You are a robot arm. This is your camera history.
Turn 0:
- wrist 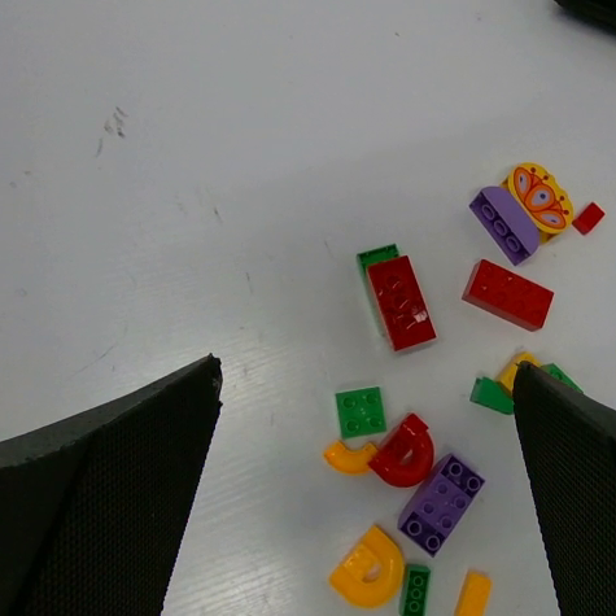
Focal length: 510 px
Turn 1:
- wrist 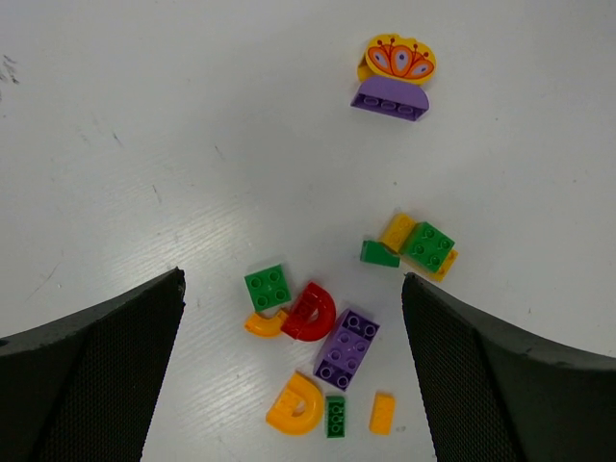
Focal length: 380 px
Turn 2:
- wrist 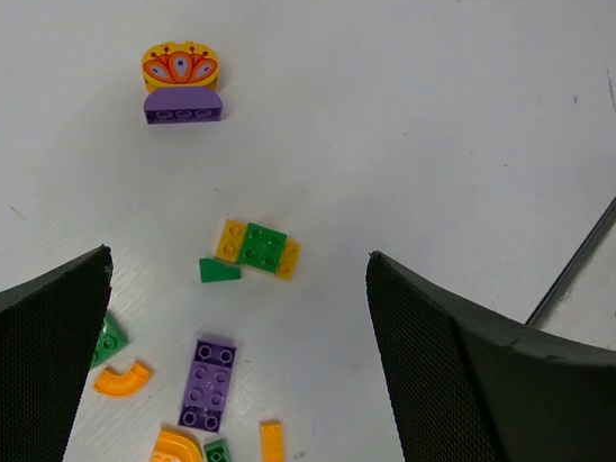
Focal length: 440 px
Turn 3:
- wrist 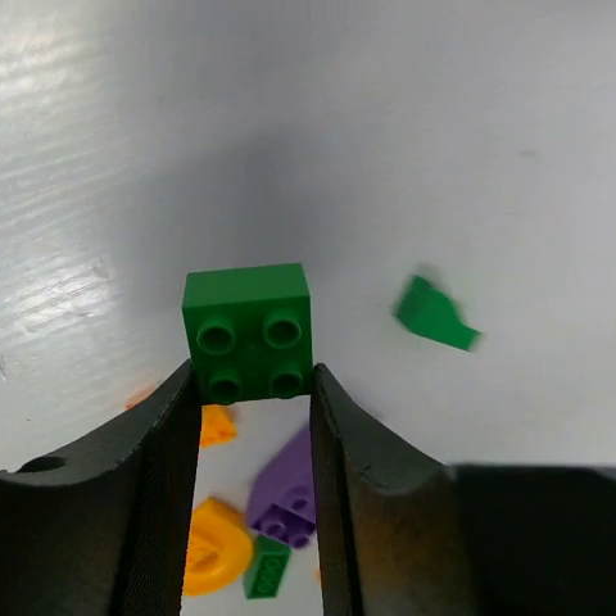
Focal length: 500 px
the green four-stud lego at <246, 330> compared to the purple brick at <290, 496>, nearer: the green four-stud lego
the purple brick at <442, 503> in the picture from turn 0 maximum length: 0.064 m
